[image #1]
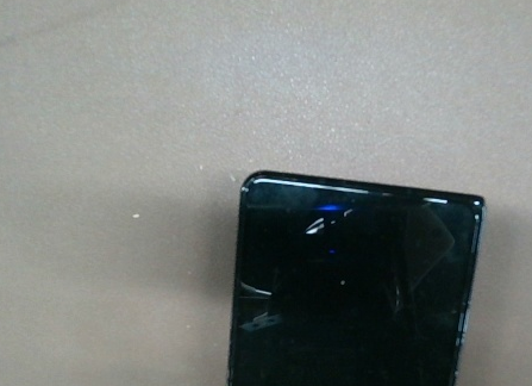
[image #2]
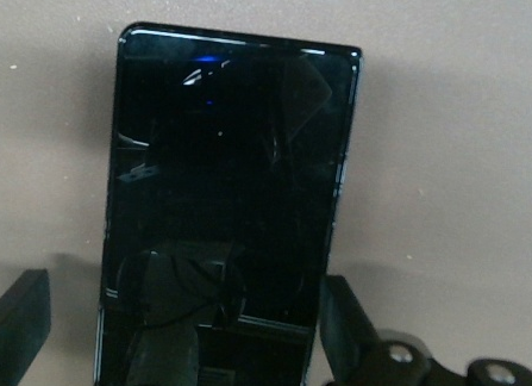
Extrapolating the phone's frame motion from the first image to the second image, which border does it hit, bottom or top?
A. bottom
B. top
B. top
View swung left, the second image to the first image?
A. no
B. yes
B. yes
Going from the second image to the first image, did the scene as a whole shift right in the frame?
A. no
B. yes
B. yes
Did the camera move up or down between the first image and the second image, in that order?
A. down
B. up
A. down
